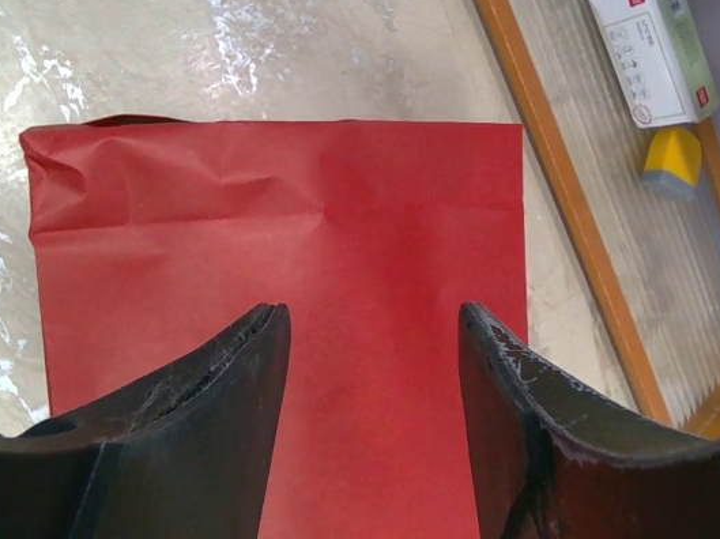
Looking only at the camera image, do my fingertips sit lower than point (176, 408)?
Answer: No.
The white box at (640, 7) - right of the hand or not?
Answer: Yes.
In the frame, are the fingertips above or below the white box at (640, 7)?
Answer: Below.
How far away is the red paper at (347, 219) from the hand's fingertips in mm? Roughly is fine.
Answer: 124 mm.
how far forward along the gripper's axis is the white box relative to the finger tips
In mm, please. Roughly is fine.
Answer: 295 mm.
